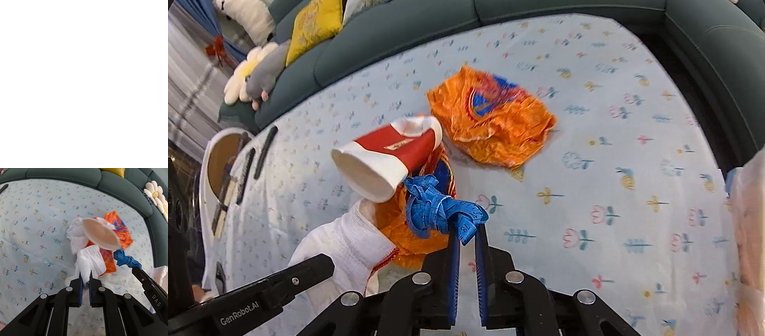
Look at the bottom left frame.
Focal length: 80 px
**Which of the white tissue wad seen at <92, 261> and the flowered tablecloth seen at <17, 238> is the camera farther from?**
The flowered tablecloth

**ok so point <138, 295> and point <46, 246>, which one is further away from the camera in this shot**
Point <138, 295>

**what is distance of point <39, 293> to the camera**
About 6 inches

